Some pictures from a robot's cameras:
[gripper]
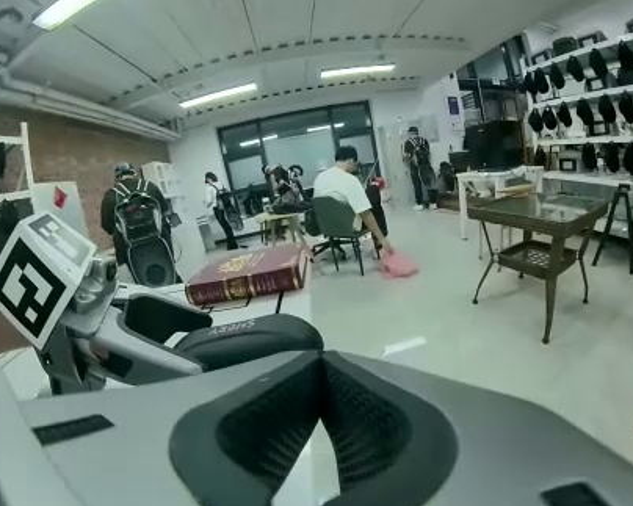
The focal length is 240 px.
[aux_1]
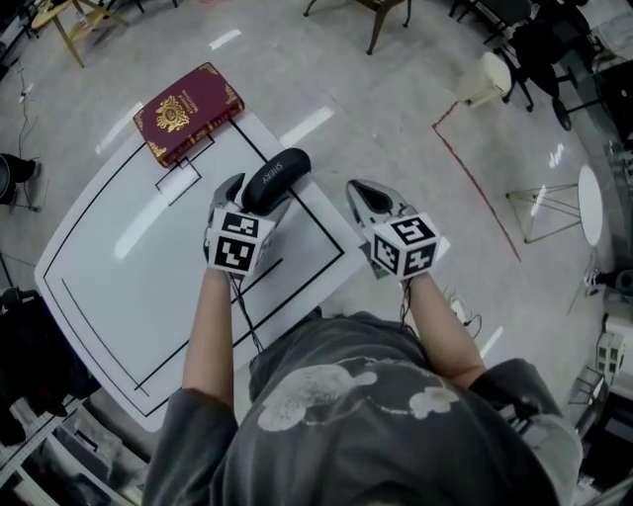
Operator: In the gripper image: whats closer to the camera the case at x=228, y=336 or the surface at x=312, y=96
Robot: the case at x=228, y=336
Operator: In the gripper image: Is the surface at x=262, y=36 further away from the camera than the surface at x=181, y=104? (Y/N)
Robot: N
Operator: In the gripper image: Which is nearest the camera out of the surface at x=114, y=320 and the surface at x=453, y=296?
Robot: the surface at x=114, y=320
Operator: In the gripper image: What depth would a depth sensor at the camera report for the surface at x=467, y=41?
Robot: ~2.6 m
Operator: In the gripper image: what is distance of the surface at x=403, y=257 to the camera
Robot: ~2.4 m
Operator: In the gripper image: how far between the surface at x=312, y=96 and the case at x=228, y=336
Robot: ~4.9 m
